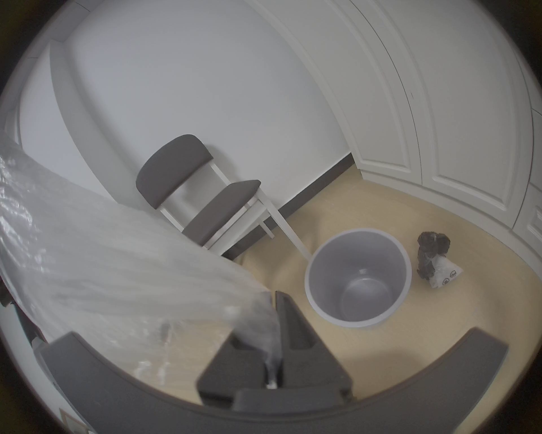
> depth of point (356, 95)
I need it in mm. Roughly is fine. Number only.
410
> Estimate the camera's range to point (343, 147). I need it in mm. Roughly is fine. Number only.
909
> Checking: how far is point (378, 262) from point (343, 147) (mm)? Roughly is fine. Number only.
873
